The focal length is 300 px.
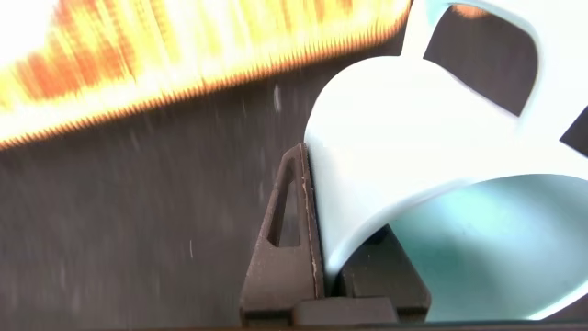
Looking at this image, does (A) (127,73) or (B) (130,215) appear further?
(B) (130,215)

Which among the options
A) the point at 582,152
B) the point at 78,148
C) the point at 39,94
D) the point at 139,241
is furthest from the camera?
the point at 582,152

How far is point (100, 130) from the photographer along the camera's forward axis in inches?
8.72

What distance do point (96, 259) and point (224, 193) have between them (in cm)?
11.6

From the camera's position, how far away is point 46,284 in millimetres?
235

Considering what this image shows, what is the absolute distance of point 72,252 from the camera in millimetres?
235

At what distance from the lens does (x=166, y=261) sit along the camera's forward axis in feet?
0.832

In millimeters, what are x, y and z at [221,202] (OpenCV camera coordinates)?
(-57, 33, 255)

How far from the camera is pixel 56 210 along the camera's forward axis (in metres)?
0.226

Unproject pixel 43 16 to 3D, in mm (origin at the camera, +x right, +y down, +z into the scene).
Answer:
(-159, -96, 191)

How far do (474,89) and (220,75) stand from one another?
25.2 centimetres

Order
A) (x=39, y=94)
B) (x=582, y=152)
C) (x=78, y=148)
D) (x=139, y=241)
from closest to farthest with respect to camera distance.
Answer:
(x=39, y=94) → (x=78, y=148) → (x=139, y=241) → (x=582, y=152)

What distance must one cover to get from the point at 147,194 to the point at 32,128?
0.097 meters

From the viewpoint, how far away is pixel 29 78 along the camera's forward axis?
197 mm

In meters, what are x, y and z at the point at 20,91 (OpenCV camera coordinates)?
(-0.180, -0.049, 0.198)

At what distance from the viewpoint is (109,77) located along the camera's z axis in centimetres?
20.8

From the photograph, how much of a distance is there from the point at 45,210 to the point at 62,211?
0.036ft

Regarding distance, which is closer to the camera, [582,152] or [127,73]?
[127,73]

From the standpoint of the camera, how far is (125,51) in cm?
20.7

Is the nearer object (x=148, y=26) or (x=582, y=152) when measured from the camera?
(x=148, y=26)

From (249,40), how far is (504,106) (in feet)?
0.877

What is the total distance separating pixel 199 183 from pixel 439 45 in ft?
0.812

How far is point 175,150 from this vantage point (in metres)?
0.237
